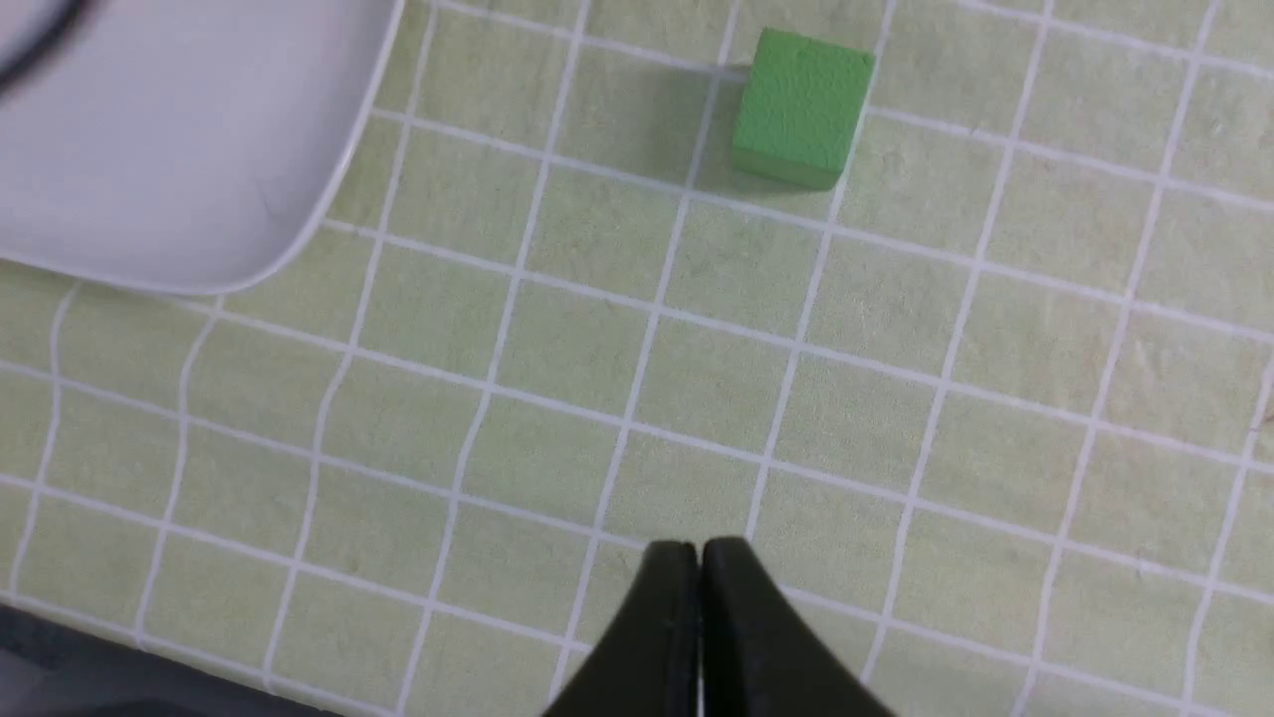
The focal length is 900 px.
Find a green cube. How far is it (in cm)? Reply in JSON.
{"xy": [811, 76], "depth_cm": 26.7}
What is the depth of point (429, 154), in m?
0.312
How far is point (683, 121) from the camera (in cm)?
30.6
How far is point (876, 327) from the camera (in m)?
0.301
